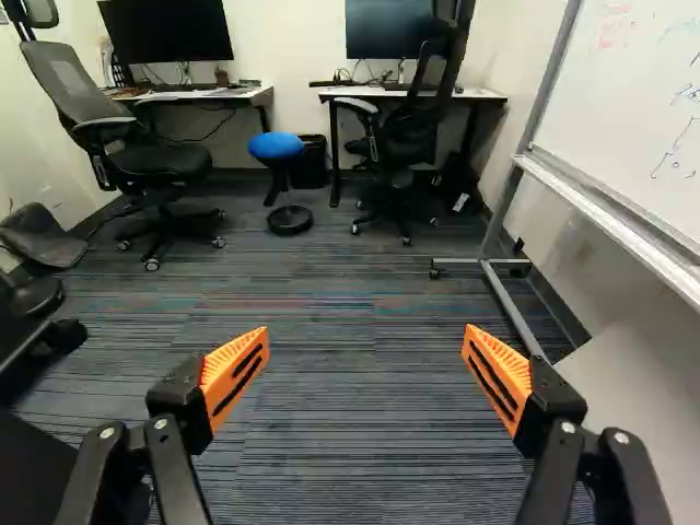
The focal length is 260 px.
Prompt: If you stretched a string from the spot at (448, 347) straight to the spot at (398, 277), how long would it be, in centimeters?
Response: ~49 centimeters

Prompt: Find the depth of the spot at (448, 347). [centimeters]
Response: ~115 centimeters

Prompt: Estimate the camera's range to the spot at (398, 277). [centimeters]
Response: ~150 centimeters

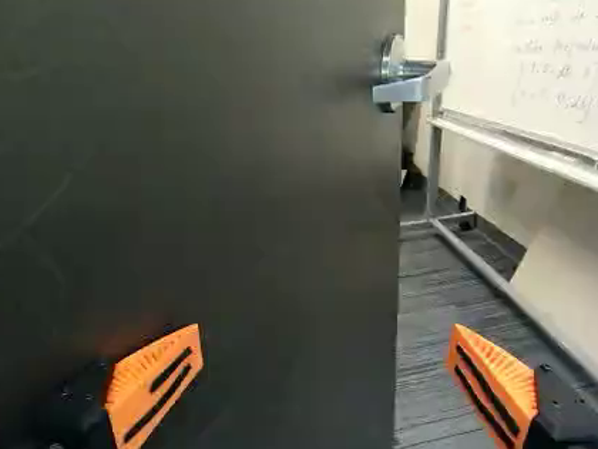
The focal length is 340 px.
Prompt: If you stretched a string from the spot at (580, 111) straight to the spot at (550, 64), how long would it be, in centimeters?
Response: ~18 centimeters

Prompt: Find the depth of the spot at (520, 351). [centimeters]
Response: ~118 centimeters

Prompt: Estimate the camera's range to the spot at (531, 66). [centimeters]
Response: ~108 centimeters

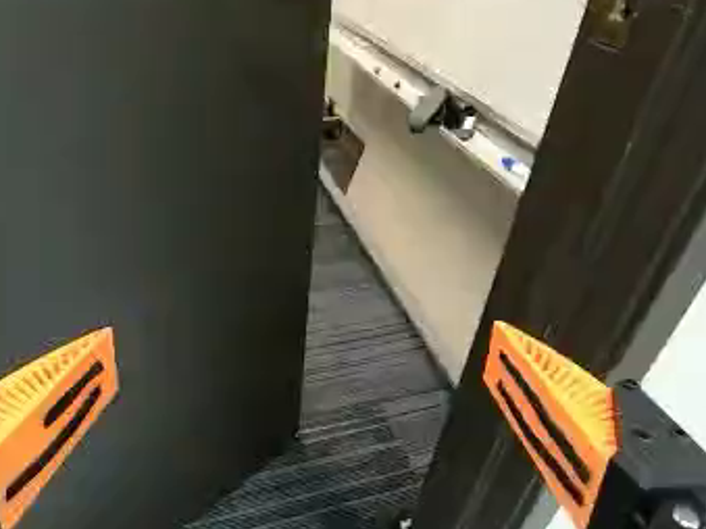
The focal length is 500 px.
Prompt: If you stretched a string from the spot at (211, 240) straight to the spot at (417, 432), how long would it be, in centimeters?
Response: ~77 centimeters

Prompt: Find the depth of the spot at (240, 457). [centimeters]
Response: ~101 centimeters

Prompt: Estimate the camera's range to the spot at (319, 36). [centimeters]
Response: ~63 centimeters

